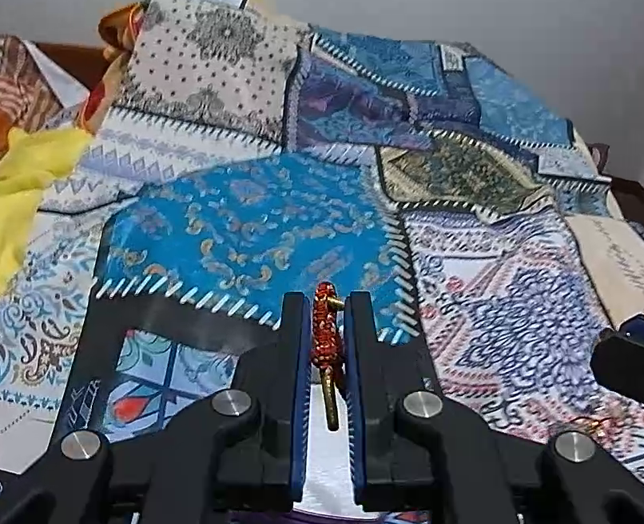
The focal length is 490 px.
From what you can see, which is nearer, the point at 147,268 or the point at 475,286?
the point at 147,268

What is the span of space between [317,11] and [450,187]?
1.11 m

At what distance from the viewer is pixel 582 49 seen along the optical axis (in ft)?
5.08

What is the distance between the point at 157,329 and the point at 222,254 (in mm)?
73

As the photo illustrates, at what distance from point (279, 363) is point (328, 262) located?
0.26 meters

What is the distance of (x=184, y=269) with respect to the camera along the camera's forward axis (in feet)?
0.99

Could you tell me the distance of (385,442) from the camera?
78mm

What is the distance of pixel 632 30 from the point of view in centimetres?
149.7

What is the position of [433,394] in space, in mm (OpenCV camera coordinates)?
(19, 24, 83)

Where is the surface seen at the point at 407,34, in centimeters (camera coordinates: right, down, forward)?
(28.0, -73.6, 146.2)

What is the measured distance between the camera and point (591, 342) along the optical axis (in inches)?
12.00

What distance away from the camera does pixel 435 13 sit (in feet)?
4.66

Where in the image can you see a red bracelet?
[327,330]

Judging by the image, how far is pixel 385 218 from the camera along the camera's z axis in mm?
415

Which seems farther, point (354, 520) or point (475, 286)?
point (475, 286)

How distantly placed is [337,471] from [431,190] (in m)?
0.36

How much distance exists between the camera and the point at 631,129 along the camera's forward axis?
1.85 metres

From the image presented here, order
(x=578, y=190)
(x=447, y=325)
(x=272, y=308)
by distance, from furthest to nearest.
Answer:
(x=578, y=190), (x=447, y=325), (x=272, y=308)
